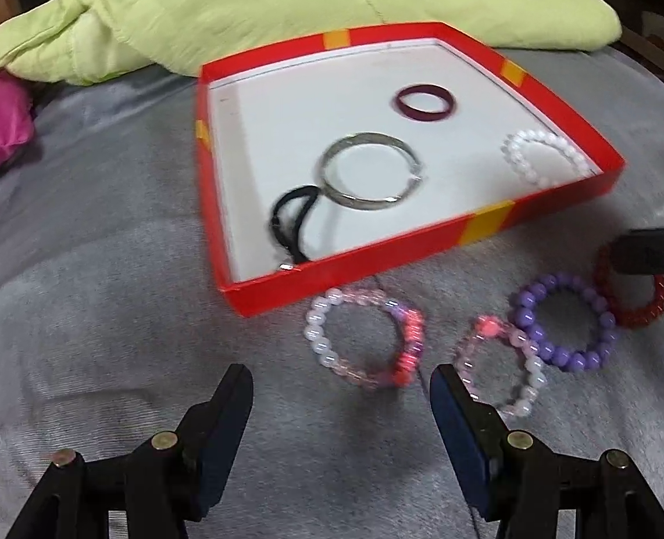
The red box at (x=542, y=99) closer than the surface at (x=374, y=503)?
No
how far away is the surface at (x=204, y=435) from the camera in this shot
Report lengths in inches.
About 3.0in from the camera.
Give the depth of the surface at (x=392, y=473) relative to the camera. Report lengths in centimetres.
The surface at (x=392, y=473) sits about 12.7cm away.
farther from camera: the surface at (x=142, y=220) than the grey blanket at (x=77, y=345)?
Yes
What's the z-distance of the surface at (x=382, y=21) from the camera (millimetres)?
324mm or so.
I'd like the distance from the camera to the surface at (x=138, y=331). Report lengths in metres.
That's 0.173m.
